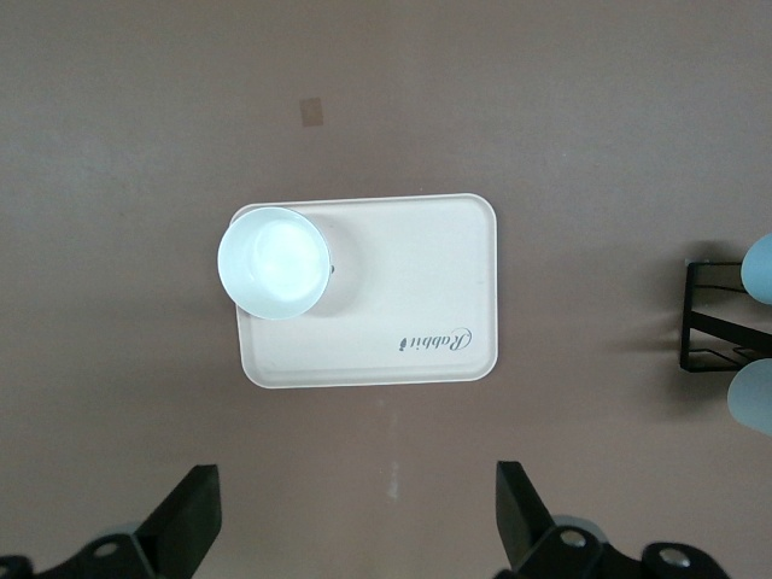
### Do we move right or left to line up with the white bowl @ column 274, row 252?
left

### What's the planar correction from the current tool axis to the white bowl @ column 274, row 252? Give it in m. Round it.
left by 0.12 m and up by 0.08 m

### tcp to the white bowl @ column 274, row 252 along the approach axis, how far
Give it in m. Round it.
0.37 m

